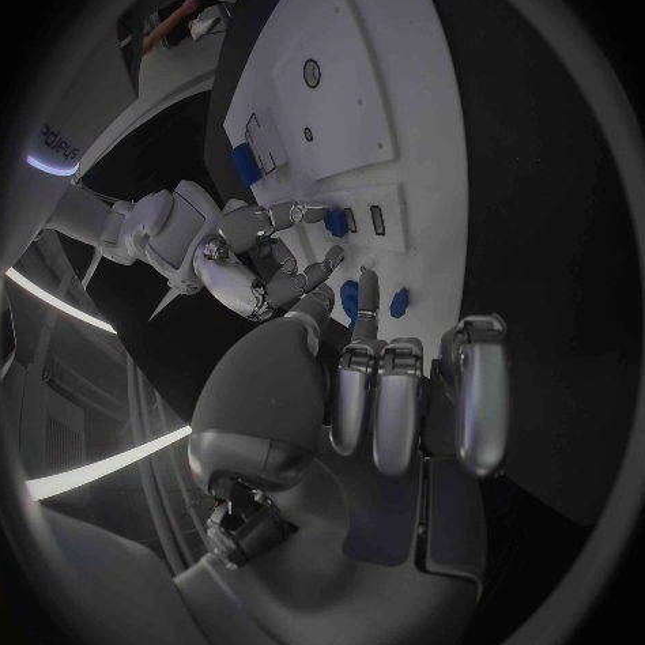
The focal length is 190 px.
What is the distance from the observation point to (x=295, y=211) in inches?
6.91

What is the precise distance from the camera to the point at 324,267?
0.668 feet

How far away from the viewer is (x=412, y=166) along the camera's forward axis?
0.340 feet

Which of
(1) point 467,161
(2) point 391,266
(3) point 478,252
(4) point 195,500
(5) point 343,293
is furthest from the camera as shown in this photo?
(4) point 195,500

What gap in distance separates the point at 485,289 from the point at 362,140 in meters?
0.134

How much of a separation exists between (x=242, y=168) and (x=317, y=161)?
167 millimetres

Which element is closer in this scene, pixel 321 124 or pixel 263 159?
pixel 321 124

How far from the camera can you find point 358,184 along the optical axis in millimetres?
151

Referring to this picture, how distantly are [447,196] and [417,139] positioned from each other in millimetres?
37

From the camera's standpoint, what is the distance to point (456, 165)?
80 millimetres

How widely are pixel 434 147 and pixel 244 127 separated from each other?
0.289 meters

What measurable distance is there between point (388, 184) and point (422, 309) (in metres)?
0.108

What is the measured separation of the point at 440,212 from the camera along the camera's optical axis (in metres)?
0.108

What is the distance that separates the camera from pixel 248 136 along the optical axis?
204 millimetres

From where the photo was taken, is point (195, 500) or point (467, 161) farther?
point (195, 500)

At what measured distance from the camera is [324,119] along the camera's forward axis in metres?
0.121

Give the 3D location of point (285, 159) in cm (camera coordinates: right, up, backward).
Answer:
(-4.8, 16.6, -19.7)

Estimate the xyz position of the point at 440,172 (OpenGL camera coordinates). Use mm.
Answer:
(78, 80, -91)

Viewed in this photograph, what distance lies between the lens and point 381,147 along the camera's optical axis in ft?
0.345

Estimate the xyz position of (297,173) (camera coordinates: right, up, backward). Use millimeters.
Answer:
(-33, 152, -204)

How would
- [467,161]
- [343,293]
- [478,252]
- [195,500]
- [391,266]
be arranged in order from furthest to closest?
[195,500]
[343,293]
[391,266]
[478,252]
[467,161]

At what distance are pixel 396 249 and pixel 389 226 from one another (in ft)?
0.060

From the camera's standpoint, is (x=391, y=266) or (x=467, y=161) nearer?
(x=467, y=161)
